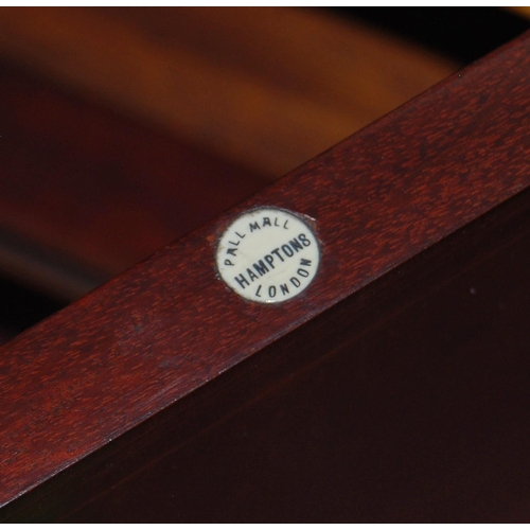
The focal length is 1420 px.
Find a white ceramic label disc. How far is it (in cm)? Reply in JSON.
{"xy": [268, 255], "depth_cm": 20.3}
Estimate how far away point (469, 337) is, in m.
0.216
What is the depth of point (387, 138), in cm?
21.3
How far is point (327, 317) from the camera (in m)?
0.209
